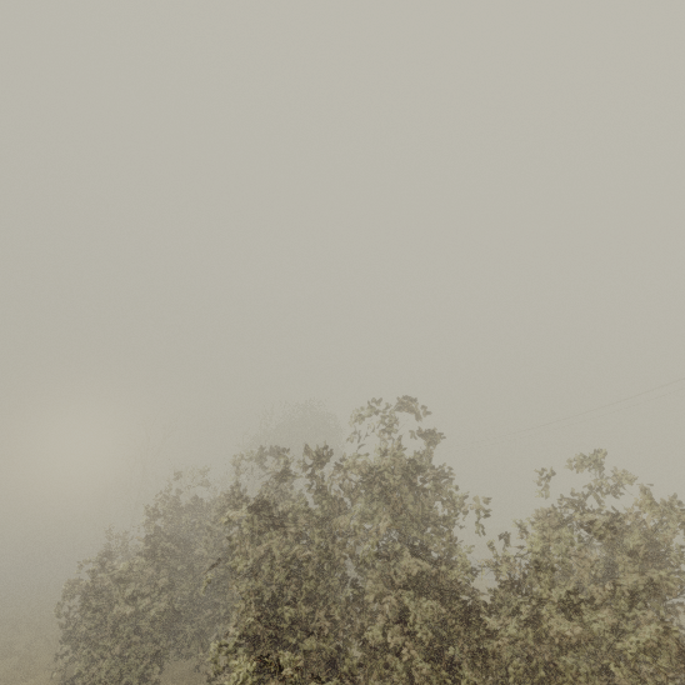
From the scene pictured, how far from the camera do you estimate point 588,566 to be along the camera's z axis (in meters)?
6.40

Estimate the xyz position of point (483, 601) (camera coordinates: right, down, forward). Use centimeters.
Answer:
(270, 510, 764)

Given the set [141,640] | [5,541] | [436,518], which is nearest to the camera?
[436,518]

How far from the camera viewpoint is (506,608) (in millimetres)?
7599

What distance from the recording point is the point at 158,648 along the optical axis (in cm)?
1092

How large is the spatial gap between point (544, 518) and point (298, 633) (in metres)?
5.70

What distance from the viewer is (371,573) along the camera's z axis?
9006 millimetres

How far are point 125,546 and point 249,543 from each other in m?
12.9

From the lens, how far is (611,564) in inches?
305

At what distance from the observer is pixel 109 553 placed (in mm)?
14305

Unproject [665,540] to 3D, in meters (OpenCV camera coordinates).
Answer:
(5.78, 3.63, 7.27)

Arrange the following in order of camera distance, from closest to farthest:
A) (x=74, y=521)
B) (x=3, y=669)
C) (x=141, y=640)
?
(x=141, y=640) < (x=3, y=669) < (x=74, y=521)

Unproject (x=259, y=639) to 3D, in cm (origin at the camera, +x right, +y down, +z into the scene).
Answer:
(-159, 568, 725)

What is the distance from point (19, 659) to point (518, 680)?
765 inches

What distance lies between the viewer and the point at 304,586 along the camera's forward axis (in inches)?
315

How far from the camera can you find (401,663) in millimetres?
6957

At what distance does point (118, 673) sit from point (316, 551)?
6918mm

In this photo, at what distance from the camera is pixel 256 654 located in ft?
23.8

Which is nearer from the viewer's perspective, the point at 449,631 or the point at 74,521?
the point at 449,631

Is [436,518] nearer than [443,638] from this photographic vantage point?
No

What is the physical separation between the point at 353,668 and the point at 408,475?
3.73 meters

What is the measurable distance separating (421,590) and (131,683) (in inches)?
349

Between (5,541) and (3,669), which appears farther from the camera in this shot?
(5,541)
